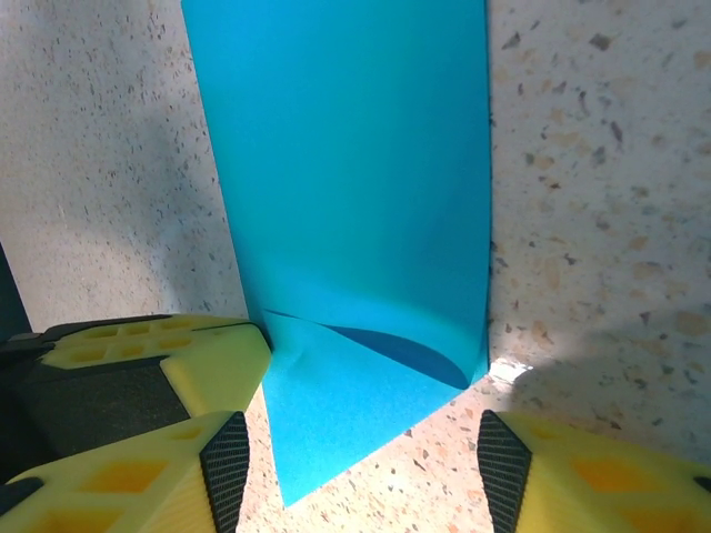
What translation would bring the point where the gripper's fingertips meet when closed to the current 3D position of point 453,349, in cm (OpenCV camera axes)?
(2.1, -1.7, 0.6)

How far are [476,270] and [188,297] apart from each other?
5.72 inches

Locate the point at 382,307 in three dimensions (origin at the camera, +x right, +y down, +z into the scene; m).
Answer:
(0.006, 0.009, 0.110)

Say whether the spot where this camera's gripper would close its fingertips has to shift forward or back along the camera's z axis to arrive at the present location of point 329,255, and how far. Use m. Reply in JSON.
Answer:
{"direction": "forward", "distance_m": 0.026}

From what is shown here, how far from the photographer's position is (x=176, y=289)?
201 millimetres

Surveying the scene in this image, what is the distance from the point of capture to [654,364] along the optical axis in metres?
0.072

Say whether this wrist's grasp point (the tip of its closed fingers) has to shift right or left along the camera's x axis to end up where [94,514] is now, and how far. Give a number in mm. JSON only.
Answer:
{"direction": "left", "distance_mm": 36}

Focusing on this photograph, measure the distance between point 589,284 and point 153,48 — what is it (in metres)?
0.159

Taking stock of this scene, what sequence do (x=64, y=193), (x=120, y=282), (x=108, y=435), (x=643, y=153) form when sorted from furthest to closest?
(x=64, y=193) > (x=120, y=282) > (x=108, y=435) > (x=643, y=153)

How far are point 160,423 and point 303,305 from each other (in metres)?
0.051

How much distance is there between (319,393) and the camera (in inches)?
5.61

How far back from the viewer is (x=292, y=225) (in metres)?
0.127

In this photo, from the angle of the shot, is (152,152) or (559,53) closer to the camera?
(559,53)

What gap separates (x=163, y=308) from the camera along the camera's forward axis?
0.716 feet

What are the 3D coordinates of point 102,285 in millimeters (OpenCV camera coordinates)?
(-166, 10, 282)

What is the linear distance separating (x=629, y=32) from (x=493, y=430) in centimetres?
7.0

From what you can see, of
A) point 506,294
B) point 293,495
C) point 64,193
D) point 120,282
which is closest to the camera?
point 506,294

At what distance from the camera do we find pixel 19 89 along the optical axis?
28.5 centimetres

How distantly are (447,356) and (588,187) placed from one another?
4.8cm

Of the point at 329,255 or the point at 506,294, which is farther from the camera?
the point at 329,255

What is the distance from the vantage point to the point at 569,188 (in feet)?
0.241

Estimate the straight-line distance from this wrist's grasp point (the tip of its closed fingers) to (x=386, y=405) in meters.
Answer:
0.029

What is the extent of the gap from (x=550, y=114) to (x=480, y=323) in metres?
0.043

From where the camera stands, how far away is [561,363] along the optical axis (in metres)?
0.083

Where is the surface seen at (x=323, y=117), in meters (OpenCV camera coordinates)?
(-0.008, -0.038, 0.106)

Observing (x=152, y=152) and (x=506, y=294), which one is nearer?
(x=506, y=294)

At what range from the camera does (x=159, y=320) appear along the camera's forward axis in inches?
6.12
